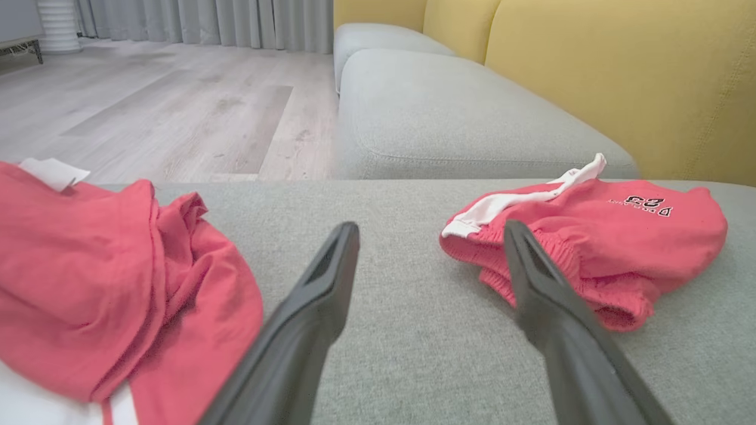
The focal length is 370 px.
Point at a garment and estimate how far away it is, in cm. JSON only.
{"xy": [631, 235], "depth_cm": 26.5}
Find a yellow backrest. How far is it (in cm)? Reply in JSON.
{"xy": [695, 63], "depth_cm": 66.3}
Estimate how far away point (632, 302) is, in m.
0.211
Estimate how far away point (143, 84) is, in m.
1.856
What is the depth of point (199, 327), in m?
0.172
